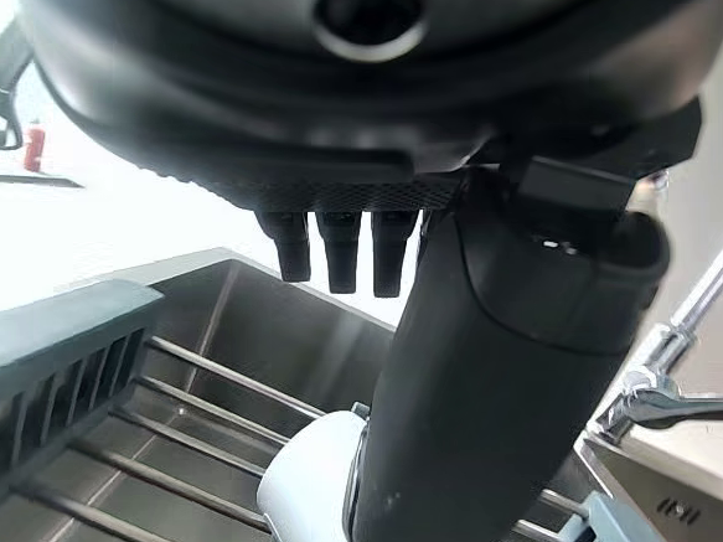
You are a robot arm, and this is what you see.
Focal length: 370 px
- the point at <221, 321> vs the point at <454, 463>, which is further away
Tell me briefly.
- I think the point at <221, 321>.
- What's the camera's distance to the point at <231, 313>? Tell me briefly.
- The depth is 41.6 cm.
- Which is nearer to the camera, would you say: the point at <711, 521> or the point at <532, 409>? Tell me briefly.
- The point at <532, 409>.
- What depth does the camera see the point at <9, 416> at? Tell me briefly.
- Around 13.1 cm.
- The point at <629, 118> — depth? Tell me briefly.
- It's about 4.8 cm away.
